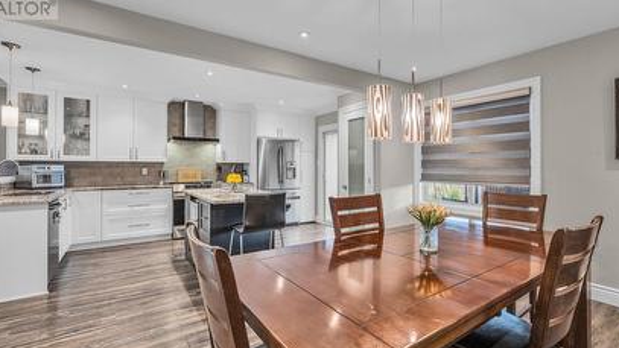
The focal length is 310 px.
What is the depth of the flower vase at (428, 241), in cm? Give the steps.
Edge pixels: (428, 229), (428, 254)
Real size: about 13.8 cm
Apparent size = 254 - 229 = 25 px
Depth = focal length * real size / apparent size = 310 * 13.8 / 25 = 171.1 cm
